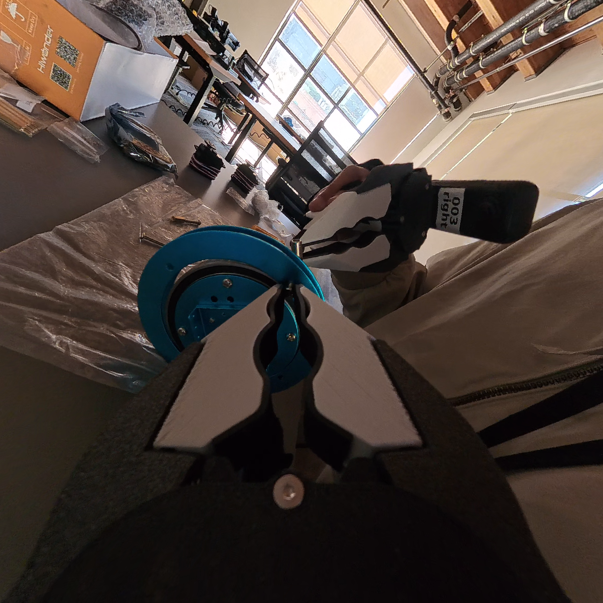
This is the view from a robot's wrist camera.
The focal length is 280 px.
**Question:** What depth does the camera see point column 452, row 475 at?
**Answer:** The depth is 0.06 m.

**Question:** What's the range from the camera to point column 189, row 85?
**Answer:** Roughly 4.27 m from the viewpoint.

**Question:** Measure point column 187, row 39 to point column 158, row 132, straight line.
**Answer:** Close to 2.07 m.

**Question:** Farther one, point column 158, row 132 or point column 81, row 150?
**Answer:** Looks like point column 158, row 132.

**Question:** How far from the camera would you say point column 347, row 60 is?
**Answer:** The depth is 5.16 m.

